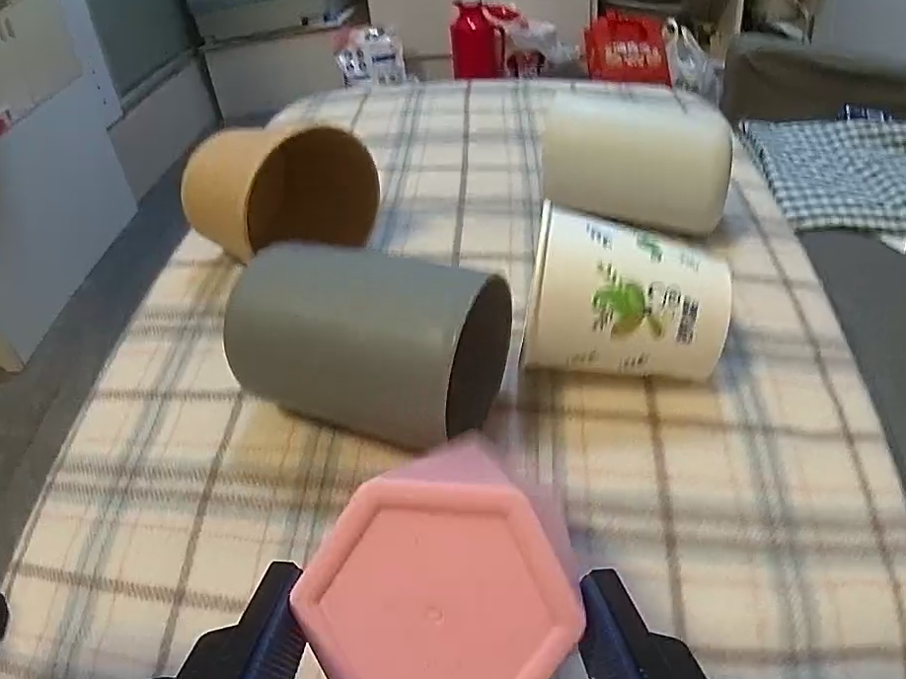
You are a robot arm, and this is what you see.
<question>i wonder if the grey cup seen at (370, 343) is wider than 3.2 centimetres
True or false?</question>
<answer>true</answer>
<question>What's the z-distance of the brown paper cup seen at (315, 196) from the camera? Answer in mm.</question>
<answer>It's about 326 millimetres away.</answer>
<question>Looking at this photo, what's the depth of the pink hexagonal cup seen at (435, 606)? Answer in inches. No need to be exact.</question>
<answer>About 4 inches.</answer>
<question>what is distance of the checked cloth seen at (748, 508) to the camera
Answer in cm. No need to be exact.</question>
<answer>Roughly 22 centimetres.</answer>
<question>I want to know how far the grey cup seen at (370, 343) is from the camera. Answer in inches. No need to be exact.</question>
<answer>That's 8 inches.</answer>
